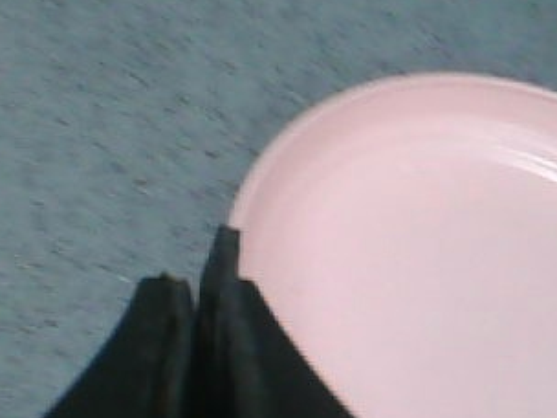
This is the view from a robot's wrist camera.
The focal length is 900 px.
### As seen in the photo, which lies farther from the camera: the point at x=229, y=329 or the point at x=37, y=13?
the point at x=37, y=13

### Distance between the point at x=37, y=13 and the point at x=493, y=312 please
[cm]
22.8 cm

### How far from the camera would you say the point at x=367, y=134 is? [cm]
35.5 cm

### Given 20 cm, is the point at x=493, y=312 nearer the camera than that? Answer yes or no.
no

